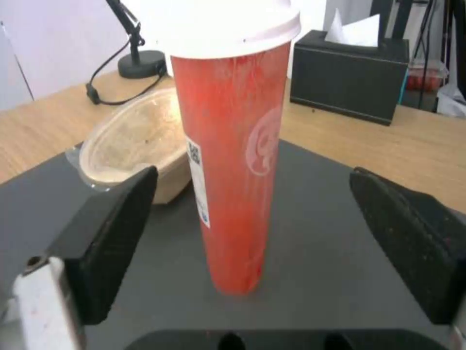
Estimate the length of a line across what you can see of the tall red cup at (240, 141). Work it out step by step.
True size: about 16.6 cm
Endpoints: (231, 57), (257, 282)
Size in pixels = sqrt((257 - 231)^2 + (282 - 57)^2) = 226 px
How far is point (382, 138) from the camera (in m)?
0.41
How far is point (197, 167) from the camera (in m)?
0.17
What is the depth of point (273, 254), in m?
0.26
